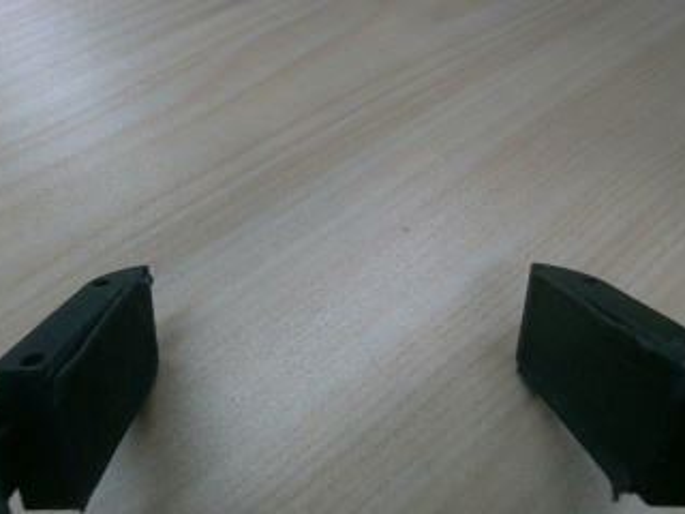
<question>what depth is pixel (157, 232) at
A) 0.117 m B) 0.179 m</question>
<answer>A) 0.117 m</answer>
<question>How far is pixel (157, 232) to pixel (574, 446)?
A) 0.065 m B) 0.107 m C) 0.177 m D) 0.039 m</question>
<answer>B) 0.107 m</answer>
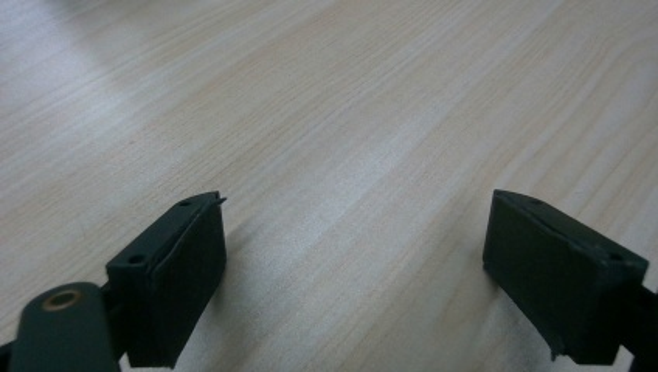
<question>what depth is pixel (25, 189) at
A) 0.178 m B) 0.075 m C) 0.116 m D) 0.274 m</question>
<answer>C) 0.116 m</answer>
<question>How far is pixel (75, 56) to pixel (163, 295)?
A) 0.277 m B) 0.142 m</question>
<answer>B) 0.142 m</answer>
